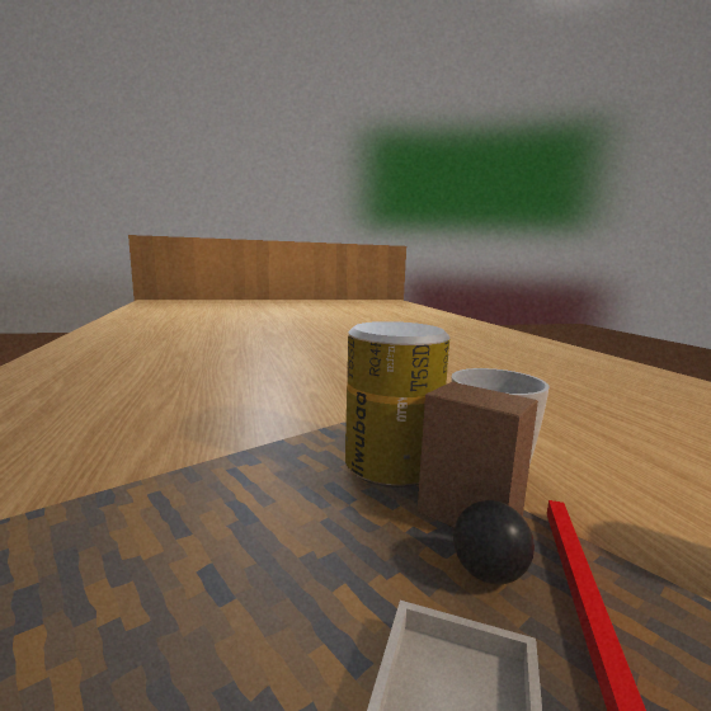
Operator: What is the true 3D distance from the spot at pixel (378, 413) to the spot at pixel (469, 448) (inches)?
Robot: ~2.7 inches
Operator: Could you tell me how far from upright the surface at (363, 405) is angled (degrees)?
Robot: ~0 degrees
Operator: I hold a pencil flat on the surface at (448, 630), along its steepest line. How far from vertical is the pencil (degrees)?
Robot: ~0 degrees
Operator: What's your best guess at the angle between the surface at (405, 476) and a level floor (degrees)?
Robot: ~90 degrees
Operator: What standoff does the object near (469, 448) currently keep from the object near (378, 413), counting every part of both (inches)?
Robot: ~0.4 inches
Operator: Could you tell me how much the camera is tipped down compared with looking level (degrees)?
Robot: ~13 degrees
